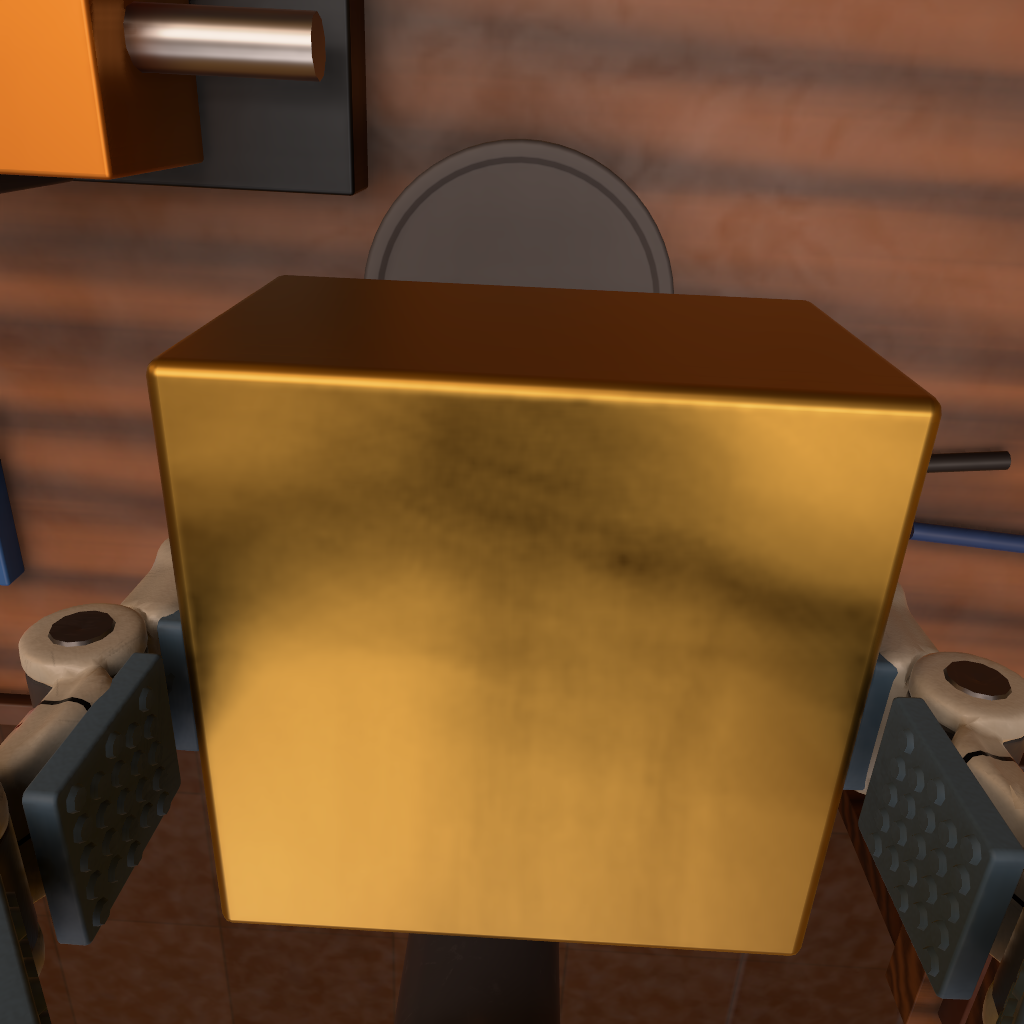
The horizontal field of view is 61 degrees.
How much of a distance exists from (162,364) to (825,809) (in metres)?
0.103

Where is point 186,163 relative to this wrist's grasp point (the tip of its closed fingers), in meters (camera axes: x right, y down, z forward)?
(-0.135, -0.161, 0.218)

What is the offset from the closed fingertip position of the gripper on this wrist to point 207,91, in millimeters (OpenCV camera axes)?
(-129, -194, 226)

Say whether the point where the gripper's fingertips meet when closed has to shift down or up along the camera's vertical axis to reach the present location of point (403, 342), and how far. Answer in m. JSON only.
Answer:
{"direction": "up", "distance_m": 0.040}

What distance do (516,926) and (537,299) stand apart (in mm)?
96

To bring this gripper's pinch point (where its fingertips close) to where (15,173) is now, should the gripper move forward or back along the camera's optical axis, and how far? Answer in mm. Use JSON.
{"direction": "forward", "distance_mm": 157}

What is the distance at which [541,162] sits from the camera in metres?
0.284

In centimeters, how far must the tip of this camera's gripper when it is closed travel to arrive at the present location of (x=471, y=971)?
53.3

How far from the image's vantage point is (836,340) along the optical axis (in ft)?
0.391

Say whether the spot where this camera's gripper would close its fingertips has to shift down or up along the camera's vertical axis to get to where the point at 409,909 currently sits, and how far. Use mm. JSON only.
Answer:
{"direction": "down", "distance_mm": 41}

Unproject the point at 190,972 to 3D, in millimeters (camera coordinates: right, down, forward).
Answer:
(-671, 961, 1823)

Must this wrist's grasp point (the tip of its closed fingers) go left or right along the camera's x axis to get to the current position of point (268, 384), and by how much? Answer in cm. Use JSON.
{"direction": "left", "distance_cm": 2.9}

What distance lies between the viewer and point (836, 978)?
1.761 metres

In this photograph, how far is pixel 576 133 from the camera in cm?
39.8

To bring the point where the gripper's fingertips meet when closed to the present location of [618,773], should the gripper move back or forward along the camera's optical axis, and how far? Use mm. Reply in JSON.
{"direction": "back", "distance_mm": 19}

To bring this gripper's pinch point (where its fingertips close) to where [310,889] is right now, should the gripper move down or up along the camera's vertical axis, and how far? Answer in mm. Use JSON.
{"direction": "down", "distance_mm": 38}

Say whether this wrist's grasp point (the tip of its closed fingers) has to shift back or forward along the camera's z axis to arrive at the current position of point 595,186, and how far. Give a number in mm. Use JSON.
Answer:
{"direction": "forward", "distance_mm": 148}

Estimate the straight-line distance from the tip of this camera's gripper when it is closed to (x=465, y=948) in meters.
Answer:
0.543

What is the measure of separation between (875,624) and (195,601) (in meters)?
0.085

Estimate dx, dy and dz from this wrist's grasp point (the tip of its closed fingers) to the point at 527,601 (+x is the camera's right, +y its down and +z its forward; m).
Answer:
(0.000, -0.008, -0.030)
